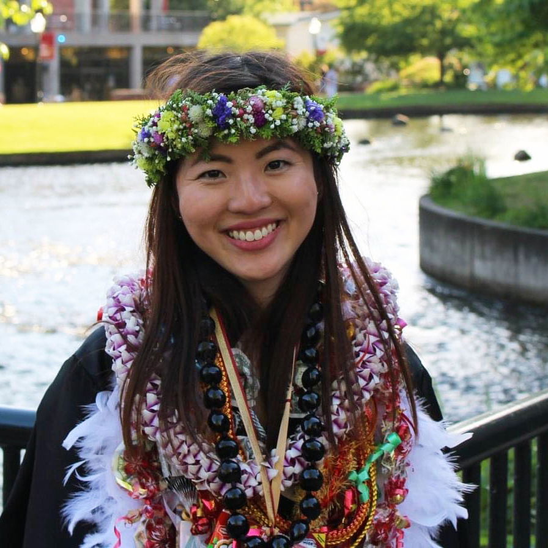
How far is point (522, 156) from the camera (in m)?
20.56
